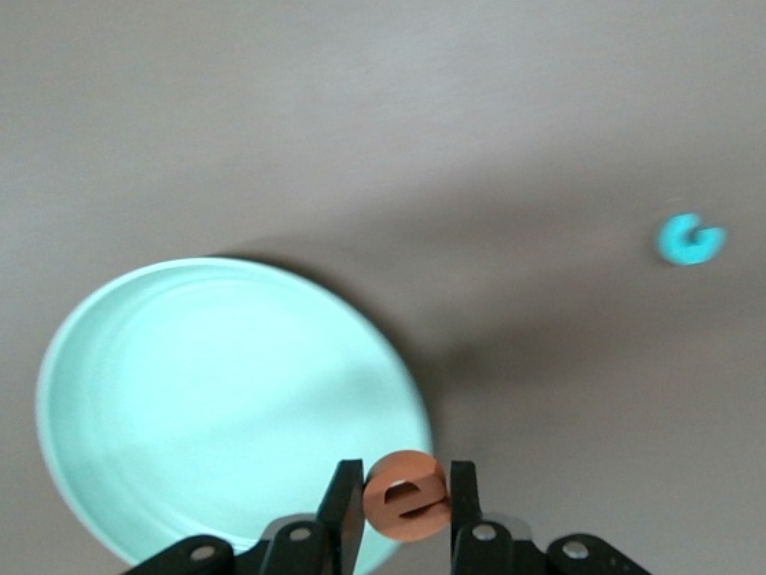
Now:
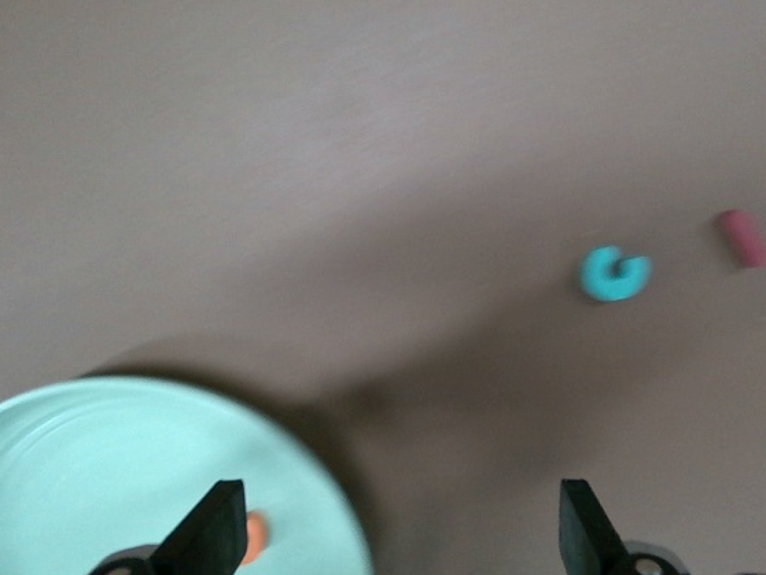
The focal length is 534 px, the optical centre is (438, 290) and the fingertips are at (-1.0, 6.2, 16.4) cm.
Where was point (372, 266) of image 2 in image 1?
[475, 199]
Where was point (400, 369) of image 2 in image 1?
[481, 298]
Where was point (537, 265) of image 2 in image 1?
[621, 221]
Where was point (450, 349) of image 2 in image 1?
[530, 284]
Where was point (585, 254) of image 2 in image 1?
[667, 218]
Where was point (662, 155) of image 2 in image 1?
[756, 137]
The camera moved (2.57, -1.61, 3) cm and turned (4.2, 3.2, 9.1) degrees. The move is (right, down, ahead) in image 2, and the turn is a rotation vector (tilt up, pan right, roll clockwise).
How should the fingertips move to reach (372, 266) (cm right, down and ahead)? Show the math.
In image 1: (475, 199)
Lens distortion: small
Without the rotation = (475, 199) rotated by (-4.2, -3.2, -9.1) degrees = (433, 237)
Disparity in x = 433 - 372 = 61 px
Pixels from centre = 433 - 438 = -5 px
Depth = (focal length · move right - pixels from centre · move ahead) / disparity = (534 · 2.57 - (-5) · 3) / 61 = (1372.38 - (-15)) / 61 = 1387.38 / 61 = 22.7 cm
Right of the camera = (x - centre x) · depth / focal length = (372 - 438) · 22.7 / 534 = -2.8 cm
Down from the camera = (y - centre y) · depth / focal length = (266 - 290) · 22.7 / 534 = -1.0 cm
From the fingertips = (right, down, depth) - fingertips = (-2.8, -1.0, 22.7) - (-1.0, 6.2, 16.4) = (-1.8, -7.2, 6.3) cm
Between the fingers? no
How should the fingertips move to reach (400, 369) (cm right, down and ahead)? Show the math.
In image 1: (481, 298)
Lens distortion: small
Without the rotation = (481, 298) rotated by (-4.2, -3.2, -9.1) degrees = (455, 332)
Disparity in x = 455 - 400 = 55 px
Pixels from centre = 455 - 438 = 17 px
Depth = (focal length · move right - pixels from centre · move ahead) / disparity = (534 · 2.57 - 17 · 3) / 55 = (1372.38 - 51) / 55 = 1321.38 / 55 = 24.0 cm
Right of the camera = (x - centre x) · depth / focal length = (400 - 438) · 24.0 / 534 = -1.7 cm
Down from the camera = (y - centre y) · depth / focal length = (369 - 290) · 24.0 / 534 = 3.6 cm
From the fingertips = (right, down, depth) - fingertips = (-1.7, 3.6, 24.0) - (-1.0, 6.2, 16.4) = (-0.7, -2.6, 7.6) cm
Between the fingers? no
